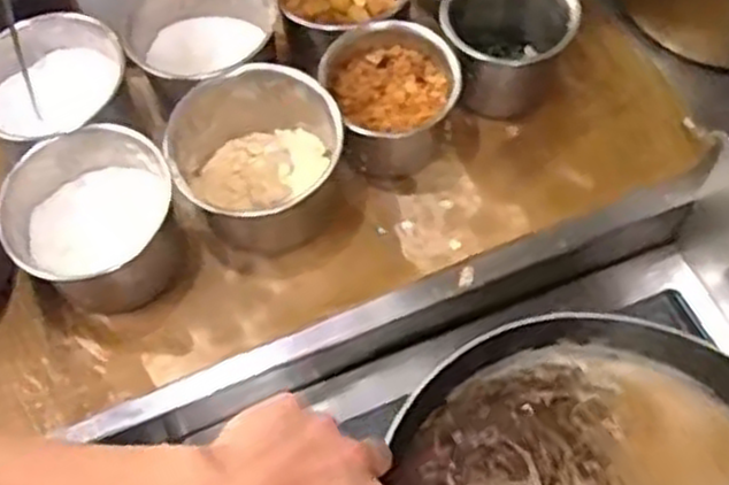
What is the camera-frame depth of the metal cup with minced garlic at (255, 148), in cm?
65.5
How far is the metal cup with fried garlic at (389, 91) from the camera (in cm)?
66.6
